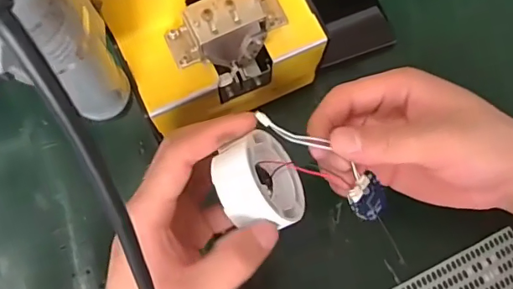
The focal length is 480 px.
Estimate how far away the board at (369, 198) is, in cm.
27.0
